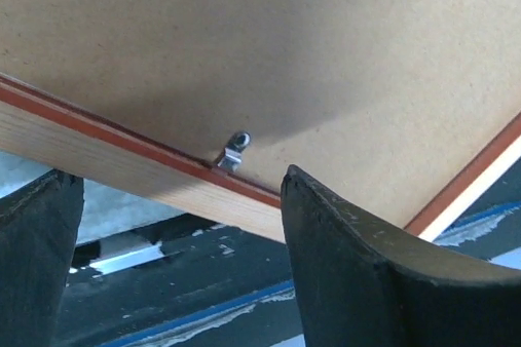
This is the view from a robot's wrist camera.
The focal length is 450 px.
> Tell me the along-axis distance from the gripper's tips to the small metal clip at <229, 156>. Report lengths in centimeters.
1.1 centimeters.
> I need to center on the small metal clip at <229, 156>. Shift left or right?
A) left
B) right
B) right
